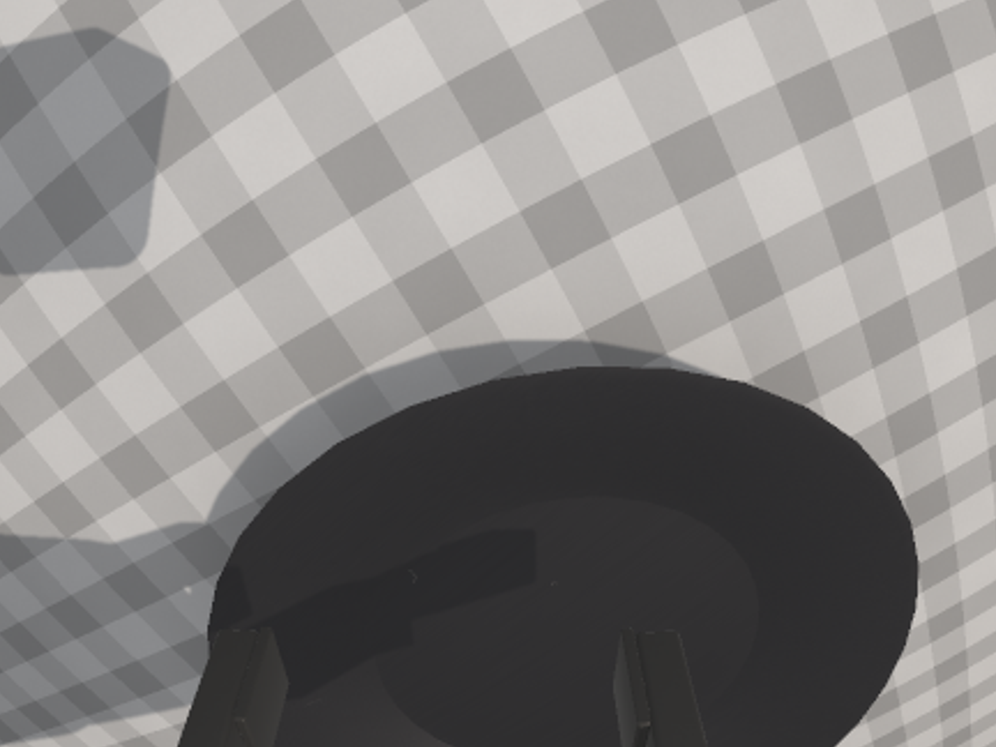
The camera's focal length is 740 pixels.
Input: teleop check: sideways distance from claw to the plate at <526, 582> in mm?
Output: 16 right
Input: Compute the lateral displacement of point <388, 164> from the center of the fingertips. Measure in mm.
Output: 10 left
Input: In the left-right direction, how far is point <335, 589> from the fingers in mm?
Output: 27 left
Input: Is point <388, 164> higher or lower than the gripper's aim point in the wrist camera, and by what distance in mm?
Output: 78 up
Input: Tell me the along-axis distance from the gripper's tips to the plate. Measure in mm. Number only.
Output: 38
